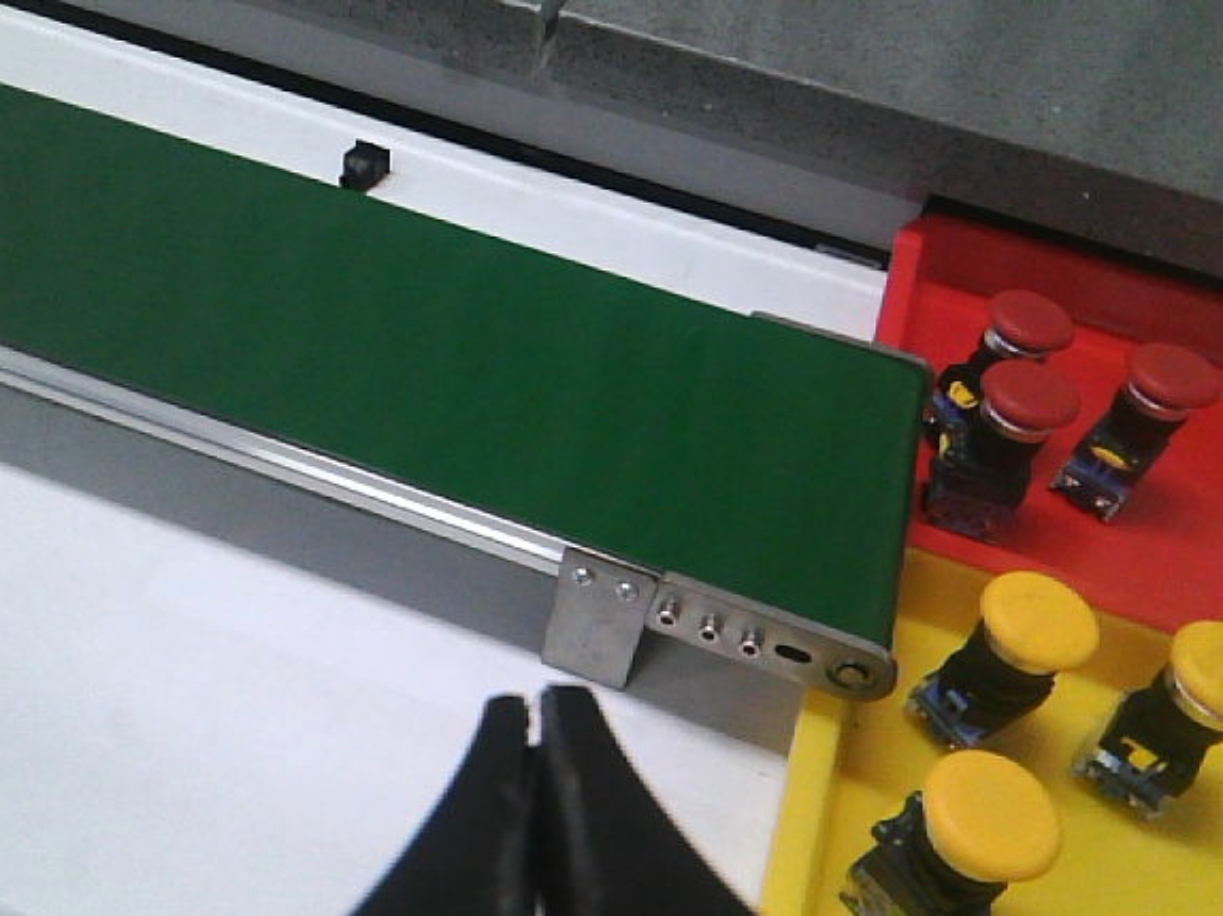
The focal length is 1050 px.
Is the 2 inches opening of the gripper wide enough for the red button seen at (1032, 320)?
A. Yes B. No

A. Yes

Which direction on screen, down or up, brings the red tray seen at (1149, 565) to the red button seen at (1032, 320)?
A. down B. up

B. up

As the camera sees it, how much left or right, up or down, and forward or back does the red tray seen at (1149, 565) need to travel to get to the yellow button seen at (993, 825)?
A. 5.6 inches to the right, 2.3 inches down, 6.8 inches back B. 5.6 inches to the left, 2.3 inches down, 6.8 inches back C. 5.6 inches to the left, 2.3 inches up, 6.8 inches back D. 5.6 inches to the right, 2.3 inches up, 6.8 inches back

B. 5.6 inches to the left, 2.3 inches down, 6.8 inches back

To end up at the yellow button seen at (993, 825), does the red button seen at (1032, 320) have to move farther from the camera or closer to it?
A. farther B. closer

B. closer

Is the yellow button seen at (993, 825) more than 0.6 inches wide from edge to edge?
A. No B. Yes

B. Yes

